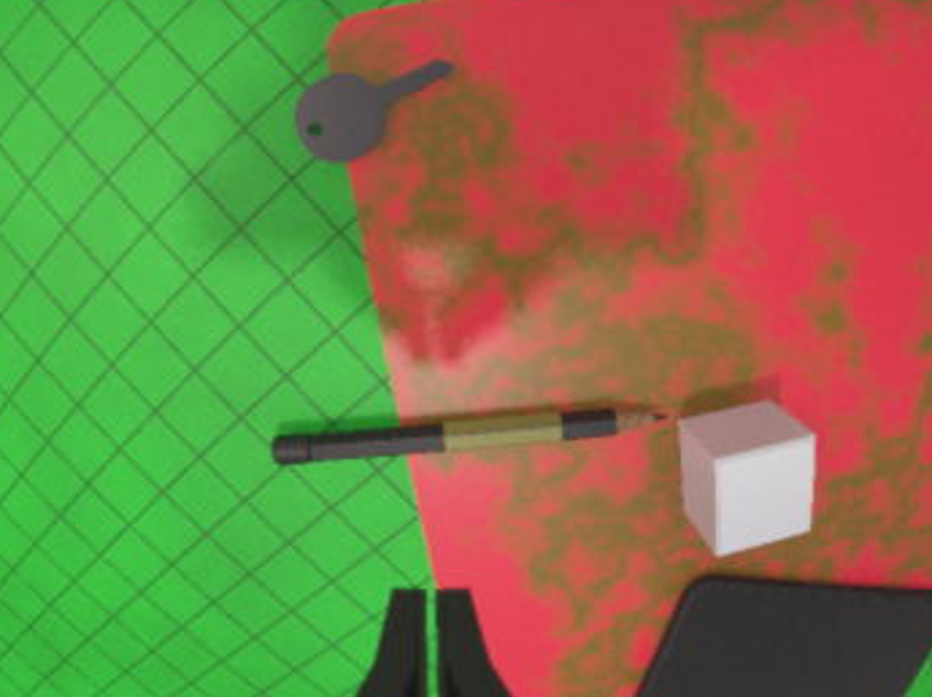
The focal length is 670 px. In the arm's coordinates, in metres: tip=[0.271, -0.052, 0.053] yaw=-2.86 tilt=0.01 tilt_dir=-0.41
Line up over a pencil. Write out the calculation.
Pencil: pixel (457, 436)
Going straight down, the gripper lands at: (429, 432)
Error right in the image ≈ 0.008 m
Error up in the image ≈ 0.000 m
Image right, in the arm's axes = (cos(yaw), sin(yaw)) = (cos(-2.86), sin(-2.86)) = (-0.961, -0.278)
Image up, in the arm's axes = (-sin(yaw), cos(yaw)) = (0.278, -0.961)
Move = error right * image right + error up * image up = 0.008 * (-0.961, -0.278) + 0.000 * (0.278, -0.961) = (-0.008, -0.002) m
New position = tip + move = (0.271, -0.052) + (-0.008, -0.002) = (0.263, -0.054) m
Distance to move = sqrt((-0.008)^2 + (-0.002)^2) = 0.008 m
Lined up before moving (within 0.02 m)? 0.008 < 0.02, so yes
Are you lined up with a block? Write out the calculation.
Block: pixel (746, 476)
Going straight down, the gripper lands at: (429, 432)
Error right in the image ≈ 0.092 m
Error up in the image ≈ -0.006 m
Image right, in the arm's axes = (cos(yaw), sin(yaw)) = (cos(-2.86), sin(-2.86)) = (-0.961, -0.278)
Image up, in the arm's axes = (-sin(yaw), cos(yaw)) = (0.278, -0.961)
Move = error right * image right + error up * image up = 0.092 * (-0.961, -0.278) + (-0.006) * (0.278, -0.961) = (-0.090, -0.020) m
New position = tip + move = (0.271, -0.052) + (-0.090, -0.020) = (0.181, -0.072) m
Distance to move = sqrt((-0.090)^2 + (-0.020)^2) = 0.092 m
Lined up (within 0.02 m)? 0.092 >= 0.02, so no
